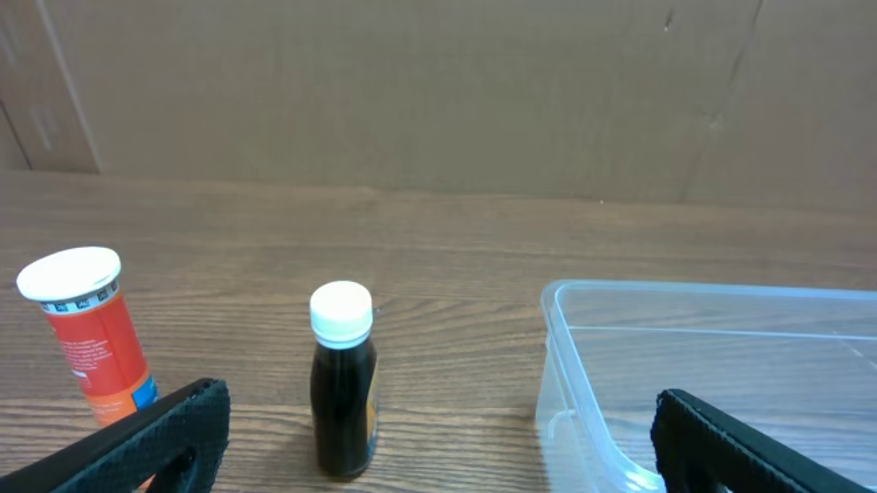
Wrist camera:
sideways move to the round white cap at column 69, row 274 - Left by 15 cm.
fingertip plane to the round white cap at column 69, row 274 - 8 cm.
the container at column 765, row 348 left or right of hand - Right.
jaw tips to the container at column 765, row 348 forward along the tool axis - 16 cm.
